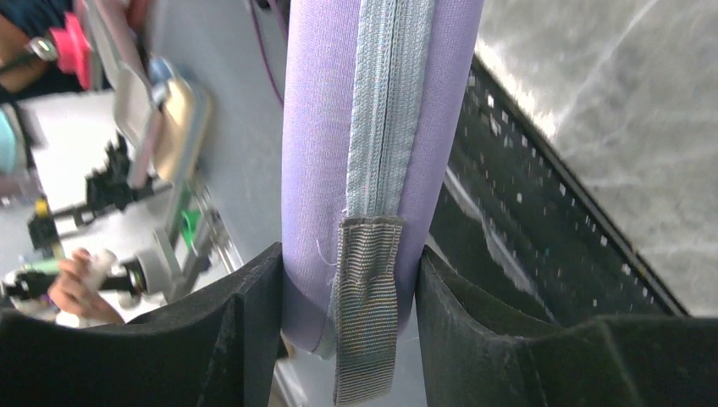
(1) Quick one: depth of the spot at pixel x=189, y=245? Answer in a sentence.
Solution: The depth of the spot at pixel x=189, y=245 is 780 mm.
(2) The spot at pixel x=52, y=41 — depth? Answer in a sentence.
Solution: In camera coordinates, the spot at pixel x=52, y=41 has a depth of 1059 mm.
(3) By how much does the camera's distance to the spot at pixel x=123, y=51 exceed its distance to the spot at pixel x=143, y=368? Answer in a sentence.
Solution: Taking the spot at pixel x=143, y=368 as the reference, the spot at pixel x=123, y=51 is farther away by 691 mm.
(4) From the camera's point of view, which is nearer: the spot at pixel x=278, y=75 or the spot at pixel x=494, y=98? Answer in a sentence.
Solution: Between the spot at pixel x=278, y=75 and the spot at pixel x=494, y=98, the one more in the foreground is the spot at pixel x=494, y=98.
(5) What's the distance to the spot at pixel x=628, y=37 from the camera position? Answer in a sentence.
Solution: The range from the camera to the spot at pixel x=628, y=37 is 206 mm.
